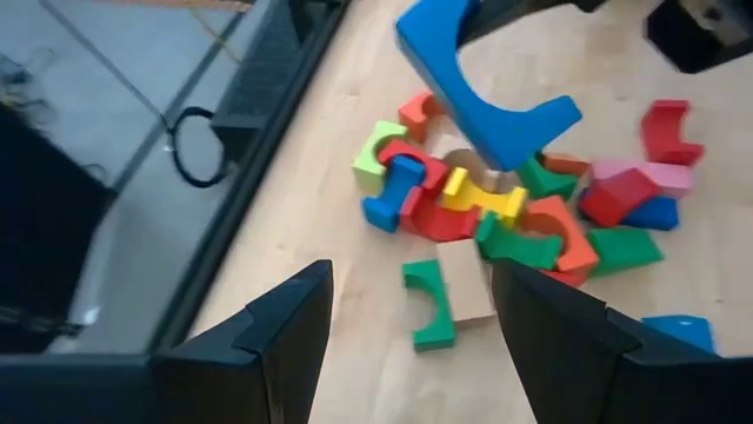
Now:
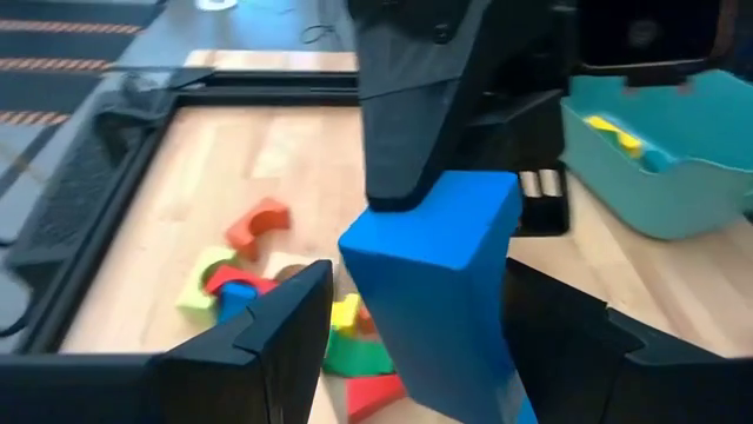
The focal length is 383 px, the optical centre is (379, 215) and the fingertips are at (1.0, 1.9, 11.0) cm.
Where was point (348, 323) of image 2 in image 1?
[512, 214]
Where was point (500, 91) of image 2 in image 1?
out of view
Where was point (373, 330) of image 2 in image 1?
[536, 228]
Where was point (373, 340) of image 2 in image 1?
[534, 237]
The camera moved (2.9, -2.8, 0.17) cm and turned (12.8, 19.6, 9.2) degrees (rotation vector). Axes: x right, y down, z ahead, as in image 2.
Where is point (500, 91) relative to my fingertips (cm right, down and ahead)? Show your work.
Same point in image 1: out of view, so can't triangulate
Depth ≈ 14.3 cm
Right of the camera = (x - centre x) · depth / focal length = (500 - 379) · 14.3 / 383 = 4.5 cm
Down from the camera = (y - centre y) · depth / focal length = (91 - 215) · 14.3 / 383 = -4.6 cm
Offset = (right, down, depth) - fingertips = (4.5, -4.6, 14.3) - (1.0, 1.9, 11.0) = (3.5, -6.5, 3.3) cm
If I closed now, would that point be between the fingertips? no
